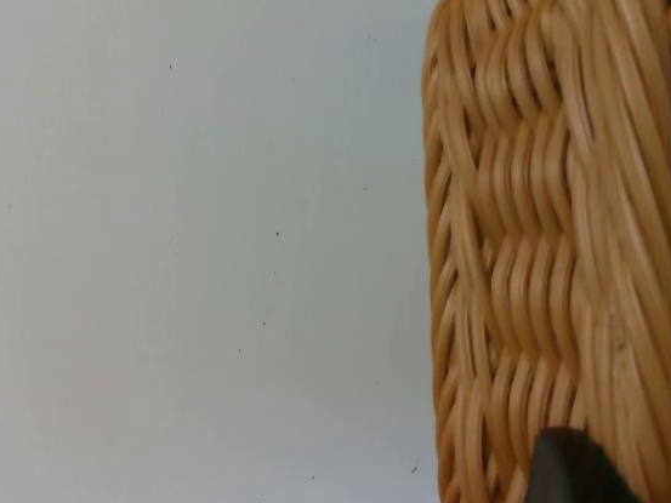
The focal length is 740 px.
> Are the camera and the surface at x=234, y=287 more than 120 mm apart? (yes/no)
yes
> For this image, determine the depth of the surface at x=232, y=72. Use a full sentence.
The surface at x=232, y=72 lies at roughly 279 mm from the camera.
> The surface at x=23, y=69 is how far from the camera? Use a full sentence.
The distance from the camera to the surface at x=23, y=69 comes out to 248 mm.
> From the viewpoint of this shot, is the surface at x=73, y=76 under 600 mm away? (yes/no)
yes
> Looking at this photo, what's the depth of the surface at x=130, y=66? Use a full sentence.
The range from the camera to the surface at x=130, y=66 is 264 mm.
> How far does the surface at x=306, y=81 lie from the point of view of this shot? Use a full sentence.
The estimated depth of the surface at x=306, y=81 from the camera is 291 mm.
